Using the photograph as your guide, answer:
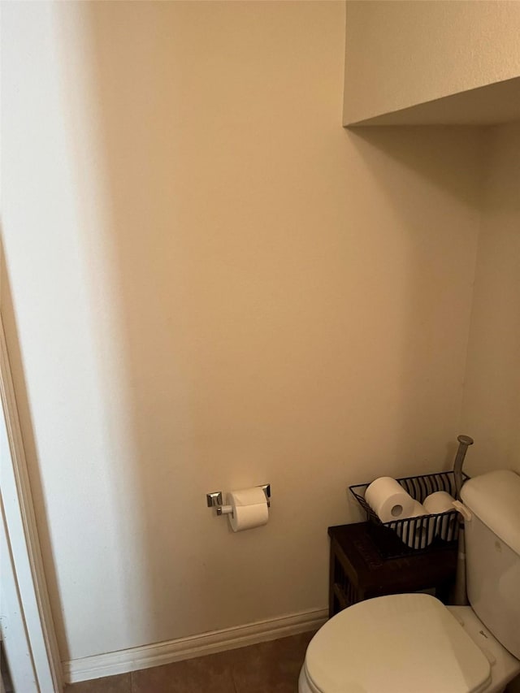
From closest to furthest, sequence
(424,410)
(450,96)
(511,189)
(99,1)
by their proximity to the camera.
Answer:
(450,96) < (99,1) < (511,189) < (424,410)

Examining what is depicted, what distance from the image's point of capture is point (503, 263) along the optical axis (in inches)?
59.7

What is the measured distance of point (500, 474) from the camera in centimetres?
147

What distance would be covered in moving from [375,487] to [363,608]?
0.36 m

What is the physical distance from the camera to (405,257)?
5.15 ft

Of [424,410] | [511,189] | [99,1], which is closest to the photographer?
[99,1]

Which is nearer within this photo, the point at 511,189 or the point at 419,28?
the point at 419,28

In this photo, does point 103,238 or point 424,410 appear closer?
point 103,238

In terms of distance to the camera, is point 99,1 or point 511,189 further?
point 511,189

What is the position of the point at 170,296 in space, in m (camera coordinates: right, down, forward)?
(-0.25, -0.14, 1.43)

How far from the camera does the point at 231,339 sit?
1505 mm

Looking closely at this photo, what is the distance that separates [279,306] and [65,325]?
1.96 ft

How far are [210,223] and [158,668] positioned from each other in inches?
59.1

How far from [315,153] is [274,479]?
101 centimetres

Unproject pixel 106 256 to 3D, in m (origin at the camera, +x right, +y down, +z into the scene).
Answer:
(-0.40, -0.24, 1.36)

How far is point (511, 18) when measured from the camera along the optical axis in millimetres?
818

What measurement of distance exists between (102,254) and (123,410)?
448 millimetres

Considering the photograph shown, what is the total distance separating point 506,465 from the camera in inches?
61.5

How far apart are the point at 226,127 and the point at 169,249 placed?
0.35 metres

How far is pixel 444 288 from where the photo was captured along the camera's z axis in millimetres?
1625

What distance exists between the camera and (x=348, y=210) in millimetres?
1487

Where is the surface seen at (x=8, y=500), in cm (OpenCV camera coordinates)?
(-66, 41, 136)

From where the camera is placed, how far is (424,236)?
5.13 ft
